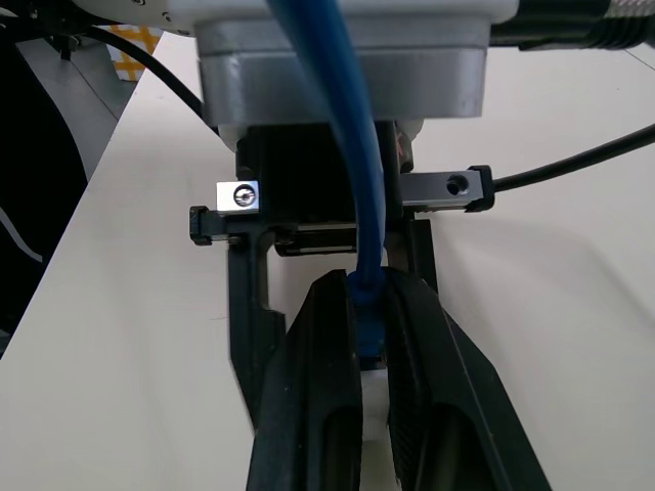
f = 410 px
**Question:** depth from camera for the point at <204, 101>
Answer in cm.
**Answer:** It's about 7.6 cm away.

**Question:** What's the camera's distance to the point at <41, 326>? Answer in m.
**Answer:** The point at <41, 326> sits about 0.181 m away.

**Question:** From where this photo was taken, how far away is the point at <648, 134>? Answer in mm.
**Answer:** 142 mm from the camera.

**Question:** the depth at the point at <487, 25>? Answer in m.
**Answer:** Looks like 0.069 m.

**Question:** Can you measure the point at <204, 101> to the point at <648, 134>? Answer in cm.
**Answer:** I get 15.4 cm.

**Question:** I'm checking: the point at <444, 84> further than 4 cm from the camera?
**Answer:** yes

